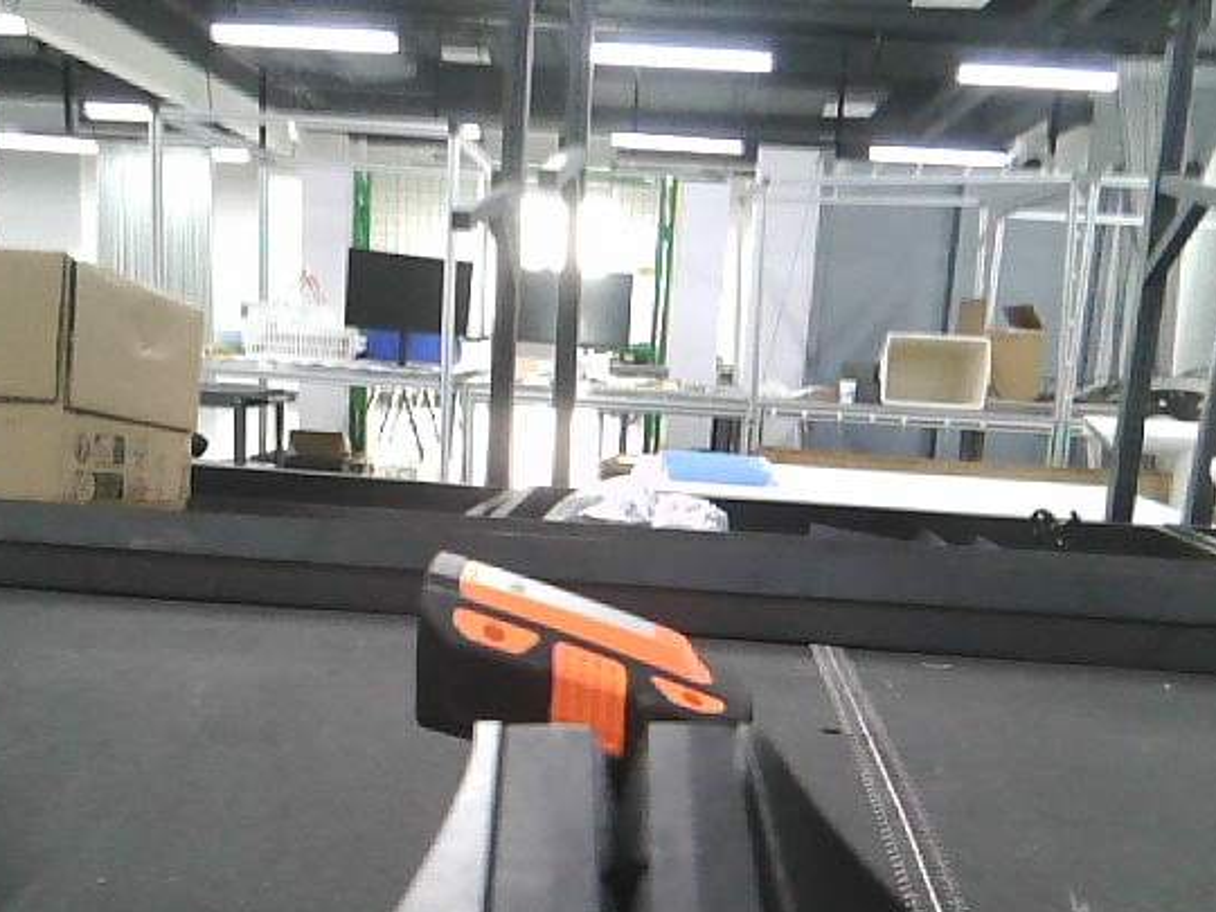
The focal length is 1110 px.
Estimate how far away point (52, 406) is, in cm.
97.5
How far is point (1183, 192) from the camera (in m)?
1.680
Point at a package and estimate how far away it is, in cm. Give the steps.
Position in the image: (46, 370)
Opposite edges: (41, 498), (52, 253)
Size in the image = √((52 − 41)² + (498 − 253)²) = 245 px
True size ≈ 21.3 cm
Distance = focal length × true size ÷ size in the image = 1110 × 21.3 ÷ 245 = 96.5 cm
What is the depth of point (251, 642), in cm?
84.6
